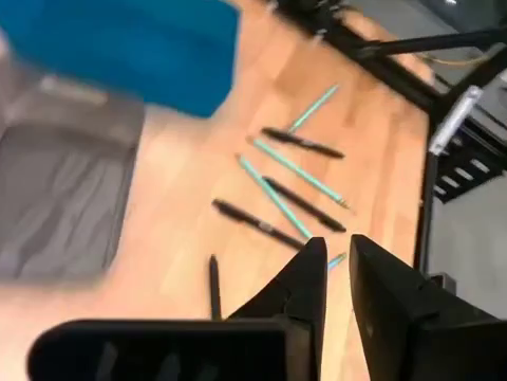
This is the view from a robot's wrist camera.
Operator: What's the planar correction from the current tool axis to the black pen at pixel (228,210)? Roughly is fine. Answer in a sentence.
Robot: The alignment correction needed for the black pen at pixel (228,210) in the gripper's own frame is 10 cm to the left and 11 cm down.
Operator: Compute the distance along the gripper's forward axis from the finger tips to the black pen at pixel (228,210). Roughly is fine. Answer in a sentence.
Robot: For the fingertips to be even with the black pen at pixel (228,210), the arm must advance 30 cm.
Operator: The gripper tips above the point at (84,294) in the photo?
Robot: Yes.
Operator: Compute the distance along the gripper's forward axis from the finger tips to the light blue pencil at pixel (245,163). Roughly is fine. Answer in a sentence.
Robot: For the fingertips to be even with the light blue pencil at pixel (245,163), the arm must advance 37 cm.
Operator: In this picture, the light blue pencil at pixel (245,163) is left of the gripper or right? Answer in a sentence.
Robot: Horizontally, the light blue pencil at pixel (245,163) is offset from the gripper to the left.
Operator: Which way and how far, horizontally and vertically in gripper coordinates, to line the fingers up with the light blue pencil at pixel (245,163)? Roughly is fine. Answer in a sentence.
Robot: To center the light blue pencil at pixel (245,163) on the tool axis, the gripper moves 9 cm to the left and 7 cm down.
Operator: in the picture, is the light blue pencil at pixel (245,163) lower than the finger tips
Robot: No.
